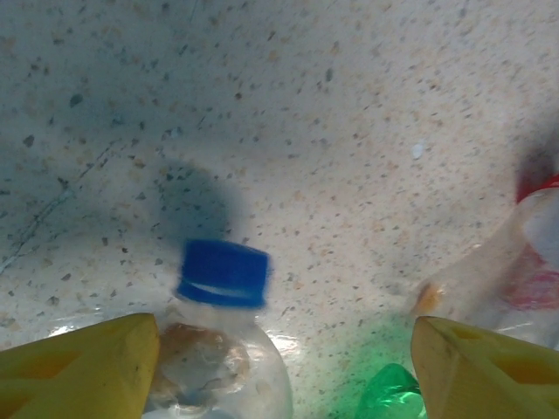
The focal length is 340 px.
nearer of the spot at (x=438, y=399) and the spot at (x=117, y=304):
The spot at (x=438, y=399)
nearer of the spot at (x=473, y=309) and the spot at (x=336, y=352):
The spot at (x=336, y=352)
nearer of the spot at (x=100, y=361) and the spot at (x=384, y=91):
The spot at (x=100, y=361)
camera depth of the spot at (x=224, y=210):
13.5 cm
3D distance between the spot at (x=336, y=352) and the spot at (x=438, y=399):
10.3 cm
